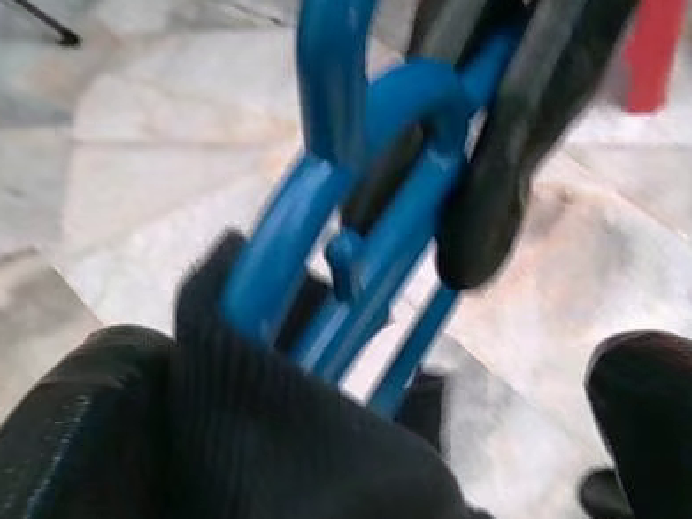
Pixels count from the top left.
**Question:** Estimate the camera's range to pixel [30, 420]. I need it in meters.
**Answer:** 0.068 meters

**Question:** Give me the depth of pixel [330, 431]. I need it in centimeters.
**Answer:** 8.3 centimeters

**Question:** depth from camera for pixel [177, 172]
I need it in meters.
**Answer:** 1.113 meters

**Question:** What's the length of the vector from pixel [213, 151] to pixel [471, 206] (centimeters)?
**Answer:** 102.1 centimeters

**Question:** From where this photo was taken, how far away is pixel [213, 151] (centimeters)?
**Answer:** 112.5 centimeters

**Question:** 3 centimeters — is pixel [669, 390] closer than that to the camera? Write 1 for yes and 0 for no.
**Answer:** 0

